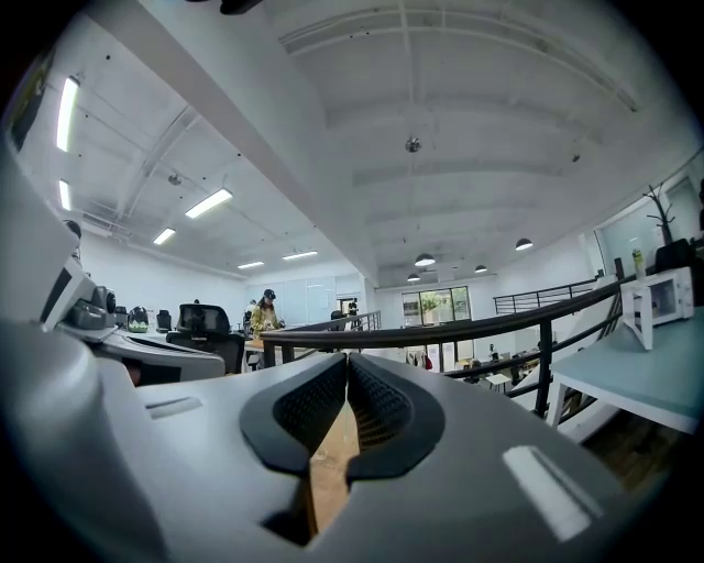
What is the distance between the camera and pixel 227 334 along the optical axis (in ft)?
2.831

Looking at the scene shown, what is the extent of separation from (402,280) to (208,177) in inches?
279.59

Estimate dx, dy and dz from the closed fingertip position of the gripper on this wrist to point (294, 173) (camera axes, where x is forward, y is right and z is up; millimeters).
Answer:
(1085, -464, 902)

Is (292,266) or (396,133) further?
(292,266)

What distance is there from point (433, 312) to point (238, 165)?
744.3 cm

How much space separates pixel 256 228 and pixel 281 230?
2.536 feet

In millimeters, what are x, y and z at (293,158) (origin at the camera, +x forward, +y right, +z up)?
(1172, -488, 983)

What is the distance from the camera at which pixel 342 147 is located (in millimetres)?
2470

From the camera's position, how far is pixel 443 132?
6.789ft

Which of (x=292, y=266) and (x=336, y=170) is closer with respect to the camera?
(x=336, y=170)

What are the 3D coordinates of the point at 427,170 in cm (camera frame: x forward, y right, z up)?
(299.8, 159.4, 224.6)

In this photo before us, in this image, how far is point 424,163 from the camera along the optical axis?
280.7 centimetres

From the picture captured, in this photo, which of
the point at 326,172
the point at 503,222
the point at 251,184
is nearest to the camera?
the point at 326,172

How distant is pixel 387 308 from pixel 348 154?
5729mm

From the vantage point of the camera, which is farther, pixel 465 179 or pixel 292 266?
pixel 292 266

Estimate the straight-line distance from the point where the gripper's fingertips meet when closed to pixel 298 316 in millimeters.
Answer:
6194

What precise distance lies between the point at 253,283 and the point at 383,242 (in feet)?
18.068

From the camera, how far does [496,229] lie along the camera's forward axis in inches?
203.99

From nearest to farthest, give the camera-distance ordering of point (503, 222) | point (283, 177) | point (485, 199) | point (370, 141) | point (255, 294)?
point (283, 177) → point (370, 141) → point (485, 199) → point (503, 222) → point (255, 294)

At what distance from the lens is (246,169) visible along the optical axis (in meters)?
2.543

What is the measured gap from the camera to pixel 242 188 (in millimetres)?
3002

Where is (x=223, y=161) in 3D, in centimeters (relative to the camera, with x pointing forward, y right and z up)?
(218.8, -230.7, 209.2)

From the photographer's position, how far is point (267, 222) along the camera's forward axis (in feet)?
14.870

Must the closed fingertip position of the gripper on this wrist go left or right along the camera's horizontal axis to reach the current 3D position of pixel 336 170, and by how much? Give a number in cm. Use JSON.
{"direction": "left", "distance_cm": 25.0}

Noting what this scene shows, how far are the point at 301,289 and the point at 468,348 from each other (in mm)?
8556

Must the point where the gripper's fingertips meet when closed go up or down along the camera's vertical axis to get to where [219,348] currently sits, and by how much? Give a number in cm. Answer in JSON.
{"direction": "down", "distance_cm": 39.0}

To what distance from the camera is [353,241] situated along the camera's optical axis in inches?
130.42
